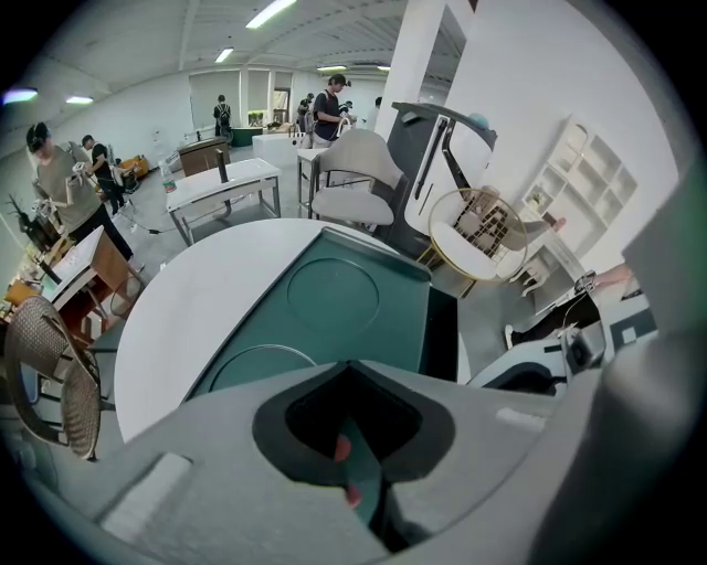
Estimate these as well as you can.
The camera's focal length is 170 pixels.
Q1. I'd like to know which is nearer the camera: the spot at pixel (330,305) or pixel (474,212).
A1. spot at pixel (330,305)

Q2. distance between pixel (426,298) and the spot at pixel (330,305) (mm)?
A2. 98

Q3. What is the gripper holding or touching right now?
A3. The edge of a dark green tray, it seems

Q4. Which is nearer to the camera, would you say: pixel (305,191) or pixel (426,298)?
A4. pixel (426,298)

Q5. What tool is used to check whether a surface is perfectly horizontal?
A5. A spirit level

Q6. Is pixel (457,180) nearer the camera than pixel (242,214) is? (Y/N)
A6. Y

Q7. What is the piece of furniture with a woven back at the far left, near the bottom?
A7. A brown wicker chair

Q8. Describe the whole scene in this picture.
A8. A fisheye view looks past a gripper to a round white table with a dark green tray on it. Around it is a bright, white-walled room with assorted chairs, desks and shelves. Several people are standing around the room, some wearing gear on their heads.

